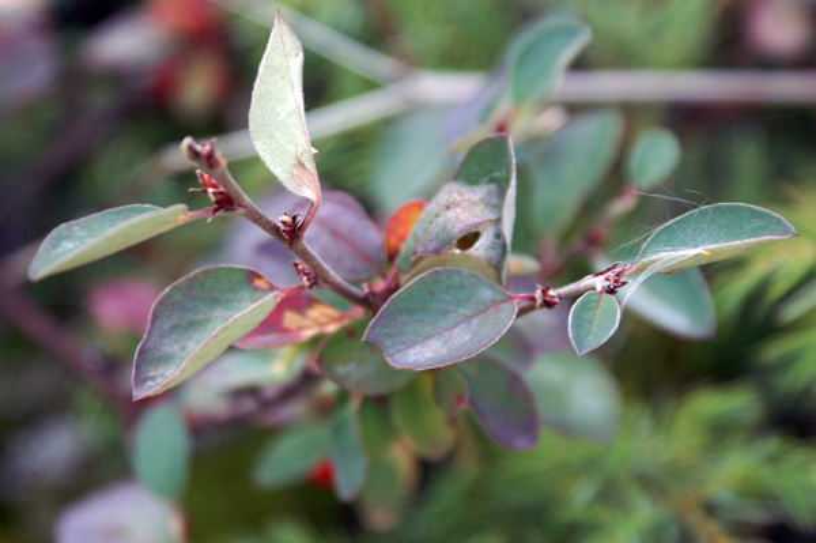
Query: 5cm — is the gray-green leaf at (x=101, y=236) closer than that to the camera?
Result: no
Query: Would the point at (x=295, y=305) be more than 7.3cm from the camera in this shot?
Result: yes
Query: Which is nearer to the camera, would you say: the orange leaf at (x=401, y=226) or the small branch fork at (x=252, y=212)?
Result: Looking at the orange leaf at (x=401, y=226) and the small branch fork at (x=252, y=212), what sits nearer the lens is the small branch fork.
